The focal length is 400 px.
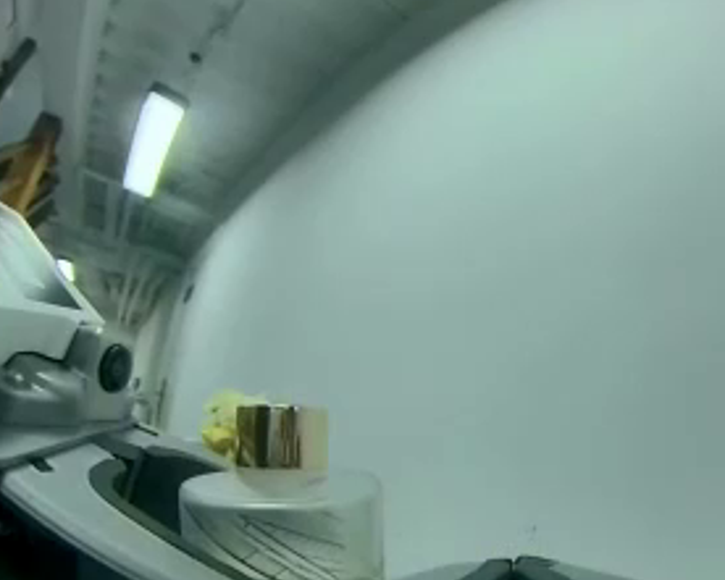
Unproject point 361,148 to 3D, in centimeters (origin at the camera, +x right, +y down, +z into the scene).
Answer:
(-1.8, -42.6, 122.0)

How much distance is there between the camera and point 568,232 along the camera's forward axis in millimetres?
497

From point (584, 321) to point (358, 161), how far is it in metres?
0.915

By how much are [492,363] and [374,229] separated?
1.690 feet

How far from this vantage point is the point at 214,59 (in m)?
1.980

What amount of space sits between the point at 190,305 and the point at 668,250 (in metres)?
2.709

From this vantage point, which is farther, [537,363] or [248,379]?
[248,379]

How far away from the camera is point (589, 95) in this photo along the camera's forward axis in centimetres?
55.1

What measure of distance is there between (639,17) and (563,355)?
24.36 inches

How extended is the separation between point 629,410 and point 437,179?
2.016ft

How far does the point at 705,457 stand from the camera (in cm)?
25.7

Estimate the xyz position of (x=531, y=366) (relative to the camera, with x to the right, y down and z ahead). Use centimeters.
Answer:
(21.8, 9.9, 47.7)

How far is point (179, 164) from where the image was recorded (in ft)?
9.536

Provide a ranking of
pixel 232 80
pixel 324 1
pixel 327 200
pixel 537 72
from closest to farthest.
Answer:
pixel 537 72
pixel 327 200
pixel 324 1
pixel 232 80

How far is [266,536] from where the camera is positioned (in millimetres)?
98

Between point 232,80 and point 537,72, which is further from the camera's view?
point 232,80

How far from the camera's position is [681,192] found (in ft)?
1.215

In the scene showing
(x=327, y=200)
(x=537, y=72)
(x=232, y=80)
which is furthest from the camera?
(x=232, y=80)

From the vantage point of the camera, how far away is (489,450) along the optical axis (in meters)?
0.491

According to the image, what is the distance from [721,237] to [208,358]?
6.395 ft

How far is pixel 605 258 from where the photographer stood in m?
0.435

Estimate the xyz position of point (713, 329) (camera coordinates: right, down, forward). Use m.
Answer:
(0.351, 0.031, 0.293)

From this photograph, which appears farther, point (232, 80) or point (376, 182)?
point (232, 80)
